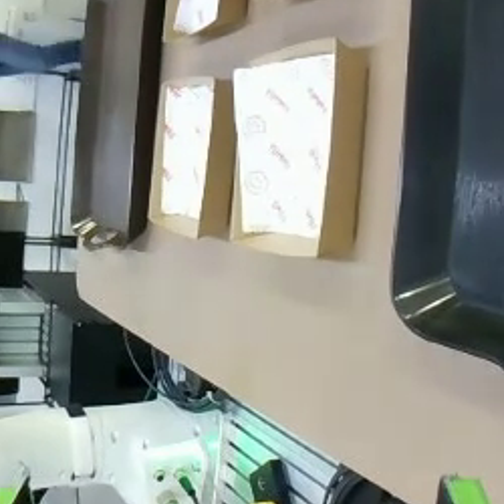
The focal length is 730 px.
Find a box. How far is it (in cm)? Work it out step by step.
Position in the image: (301, 121)
Endpoints: (296, 254), (301, 45)
Span in pixels = sqrt((301 - 296)^2 + (254 - 45)^2) = 209 px
Actual span ≈ 15.3 cm
Distance = focal length * actual span / span in pixels = 730 * 15.3 / 209 = 53.4 cm
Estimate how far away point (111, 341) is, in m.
1.792
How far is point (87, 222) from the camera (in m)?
1.064
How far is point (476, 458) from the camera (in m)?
0.376
